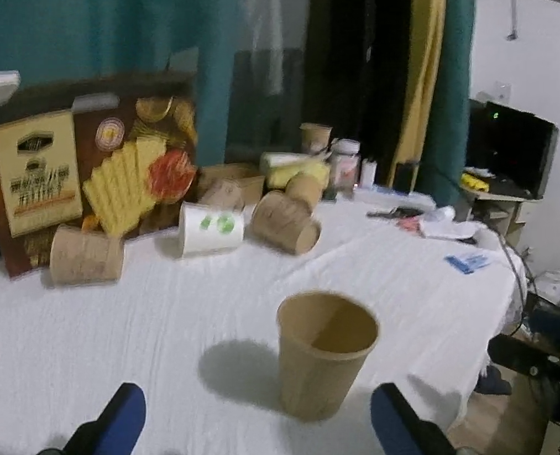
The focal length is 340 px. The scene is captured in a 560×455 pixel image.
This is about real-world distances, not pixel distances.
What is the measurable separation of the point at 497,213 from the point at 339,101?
0.88 m

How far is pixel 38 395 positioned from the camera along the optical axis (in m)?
0.21

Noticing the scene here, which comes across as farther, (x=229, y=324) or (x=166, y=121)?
(x=166, y=121)

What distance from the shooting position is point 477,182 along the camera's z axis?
4.024 feet

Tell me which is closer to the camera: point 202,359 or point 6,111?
point 202,359

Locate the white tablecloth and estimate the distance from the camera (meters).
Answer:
[171, 340], 0.306 meters

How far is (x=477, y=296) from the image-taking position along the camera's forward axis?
0.44 meters

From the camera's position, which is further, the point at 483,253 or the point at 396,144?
the point at 396,144

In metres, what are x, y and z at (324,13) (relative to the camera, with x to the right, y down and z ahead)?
(0.196, -0.914, 1.221)

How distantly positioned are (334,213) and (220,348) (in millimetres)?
427

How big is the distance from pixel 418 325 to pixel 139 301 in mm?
326

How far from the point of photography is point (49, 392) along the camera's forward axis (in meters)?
0.22

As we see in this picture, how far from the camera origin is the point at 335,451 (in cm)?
21.0

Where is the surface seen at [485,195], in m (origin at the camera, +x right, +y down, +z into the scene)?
(0.824, -0.167, 1.192)

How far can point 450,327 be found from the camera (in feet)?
1.20

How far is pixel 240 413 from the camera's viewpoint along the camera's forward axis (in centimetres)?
23.5

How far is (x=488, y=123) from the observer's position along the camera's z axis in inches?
63.41

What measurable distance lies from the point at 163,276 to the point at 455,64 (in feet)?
3.89
